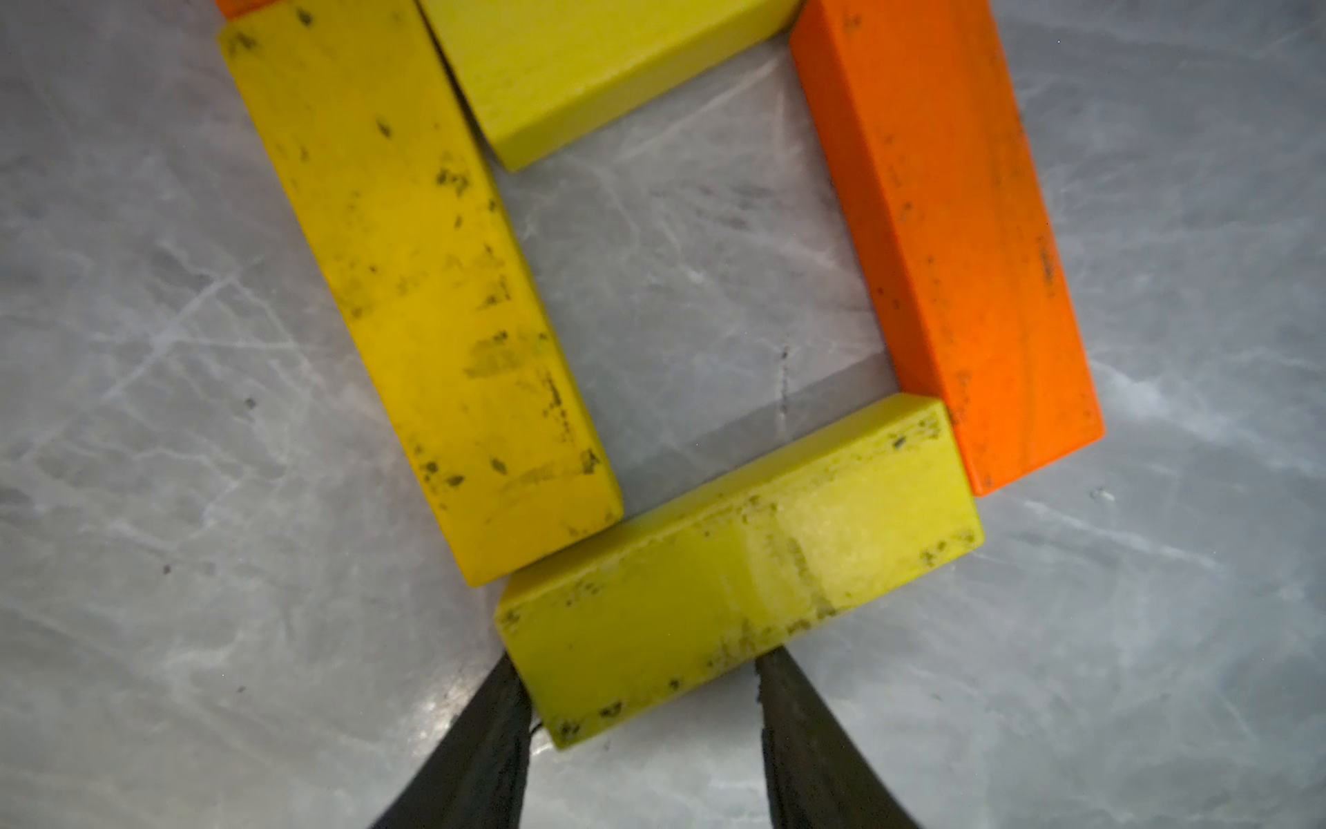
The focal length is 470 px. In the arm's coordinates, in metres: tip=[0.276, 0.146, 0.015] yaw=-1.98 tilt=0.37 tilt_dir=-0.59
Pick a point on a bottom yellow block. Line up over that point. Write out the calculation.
Bottom yellow block: at (740, 560)
Going straight down, the gripper lands at: (651, 670)
Error right in the image ≈ 0.015 m
Error up in the image ≈ 0.026 m
Image right, in the arm's axes = (cos(yaw), sin(yaw)) = (cos(-1.98), sin(-1.98)) = (-0.398, -0.917)
Image up, in the arm's axes = (-sin(yaw), cos(yaw)) = (0.917, -0.398)
Move = error right × image right + error up × image up = 0.015 × (-0.398, -0.917) + 0.026 × (0.917, -0.398) = (0.018, -0.024) m
New position = tip + move = (0.276, 0.146) + (0.018, -0.024) = (0.294, 0.122) m
Distance to move = √(0.018² + (-0.024)²) = 0.030 m
Lined up already (within 0.02 m)? 0.030 ≥ 0.02, so no
